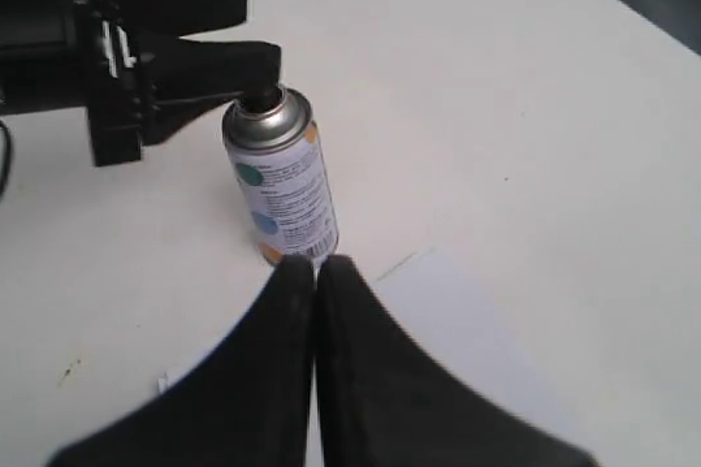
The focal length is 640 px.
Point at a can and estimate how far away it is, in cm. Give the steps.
Pixel: (271, 130)
Edges: (243, 191), (325, 168)
Size in pixels = sqrt((325 - 243)^2 + (191 - 168)^2) = 85 px
Real size: about 5.3 cm
Depth = focal length * real size / size in pixels = 640 * 5.3 / 85 = 39.9 cm
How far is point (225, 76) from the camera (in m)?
0.335
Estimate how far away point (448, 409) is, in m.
0.067
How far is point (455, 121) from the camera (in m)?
0.542
